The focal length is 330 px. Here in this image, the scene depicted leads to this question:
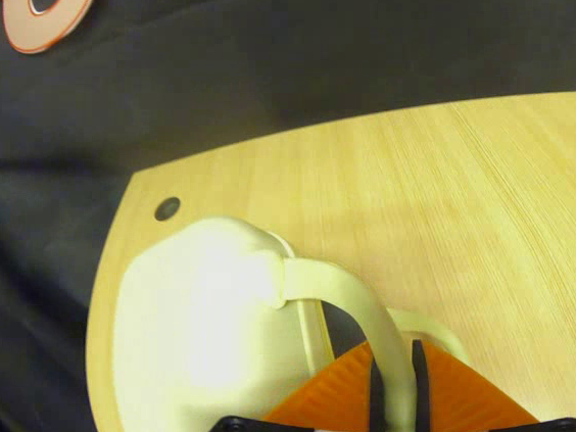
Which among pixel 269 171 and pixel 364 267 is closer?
pixel 364 267

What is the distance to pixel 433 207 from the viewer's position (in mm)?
415

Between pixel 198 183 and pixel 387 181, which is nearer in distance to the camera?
pixel 387 181

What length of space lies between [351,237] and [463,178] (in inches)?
7.78

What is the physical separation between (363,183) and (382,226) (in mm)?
97

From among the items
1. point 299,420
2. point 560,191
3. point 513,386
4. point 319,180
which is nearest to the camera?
point 299,420

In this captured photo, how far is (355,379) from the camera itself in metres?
0.110

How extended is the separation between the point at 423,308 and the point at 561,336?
6.43 inches

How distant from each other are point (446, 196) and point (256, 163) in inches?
13.49

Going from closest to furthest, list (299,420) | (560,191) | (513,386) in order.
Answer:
(299,420), (513,386), (560,191)

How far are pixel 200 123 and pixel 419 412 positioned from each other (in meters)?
0.582

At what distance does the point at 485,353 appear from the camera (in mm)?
263

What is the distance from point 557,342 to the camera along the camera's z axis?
233 millimetres

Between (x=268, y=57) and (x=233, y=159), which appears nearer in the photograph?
(x=268, y=57)

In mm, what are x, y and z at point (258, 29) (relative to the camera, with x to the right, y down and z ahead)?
(-65, -292, 396)

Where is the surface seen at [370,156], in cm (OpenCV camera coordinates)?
(13.3, -11.2, 51.9)

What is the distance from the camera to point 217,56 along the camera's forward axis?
0.434m

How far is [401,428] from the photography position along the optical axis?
90 millimetres

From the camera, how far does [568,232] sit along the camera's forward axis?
0.304 metres

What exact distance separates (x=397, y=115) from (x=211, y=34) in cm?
38.0

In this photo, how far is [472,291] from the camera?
1.036 ft

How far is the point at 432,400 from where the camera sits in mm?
86

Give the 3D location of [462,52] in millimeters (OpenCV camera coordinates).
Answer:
(259, -307, 412)
